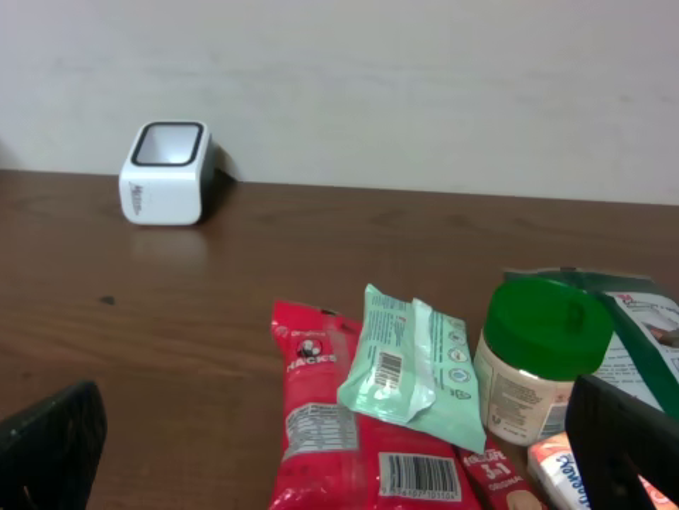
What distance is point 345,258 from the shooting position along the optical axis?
0.46 m

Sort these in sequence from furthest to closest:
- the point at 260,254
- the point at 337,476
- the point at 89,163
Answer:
1. the point at 89,163
2. the point at 260,254
3. the point at 337,476

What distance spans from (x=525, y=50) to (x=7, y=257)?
588 mm

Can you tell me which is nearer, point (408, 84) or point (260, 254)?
point (260, 254)

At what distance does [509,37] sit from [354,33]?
171 millimetres

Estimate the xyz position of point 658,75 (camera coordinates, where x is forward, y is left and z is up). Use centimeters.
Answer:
(50.9, -35.3, 19.8)

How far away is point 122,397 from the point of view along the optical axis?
1.003 ft

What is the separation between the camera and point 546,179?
583mm

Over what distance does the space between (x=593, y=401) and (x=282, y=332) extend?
0.25 m

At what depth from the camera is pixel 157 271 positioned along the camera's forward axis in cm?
43.4

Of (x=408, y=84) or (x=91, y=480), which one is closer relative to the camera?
(x=91, y=480)

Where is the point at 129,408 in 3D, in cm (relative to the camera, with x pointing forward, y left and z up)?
(29.8, 13.8, -10.1)

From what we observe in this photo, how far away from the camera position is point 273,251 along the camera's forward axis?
18.43 inches

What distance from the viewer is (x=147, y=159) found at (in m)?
0.50

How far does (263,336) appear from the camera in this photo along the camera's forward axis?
1.184 ft

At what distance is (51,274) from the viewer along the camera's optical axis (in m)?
0.43

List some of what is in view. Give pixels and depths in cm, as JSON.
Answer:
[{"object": "plain off-white wall", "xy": [449, 85], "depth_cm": 53.3}]

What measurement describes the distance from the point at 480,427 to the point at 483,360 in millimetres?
40
